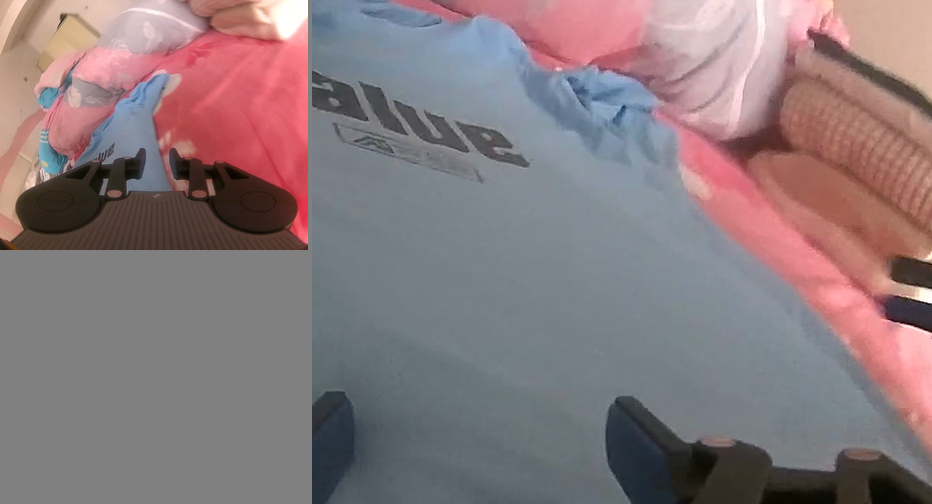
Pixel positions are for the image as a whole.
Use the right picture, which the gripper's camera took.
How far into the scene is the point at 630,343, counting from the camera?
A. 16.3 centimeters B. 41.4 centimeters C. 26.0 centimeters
C. 26.0 centimeters
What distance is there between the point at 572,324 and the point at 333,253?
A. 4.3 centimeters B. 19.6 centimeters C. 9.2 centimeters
C. 9.2 centimeters
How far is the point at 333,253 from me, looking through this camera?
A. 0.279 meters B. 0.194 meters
B. 0.194 meters
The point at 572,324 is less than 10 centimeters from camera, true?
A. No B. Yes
A. No
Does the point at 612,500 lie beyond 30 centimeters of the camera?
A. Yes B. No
B. No
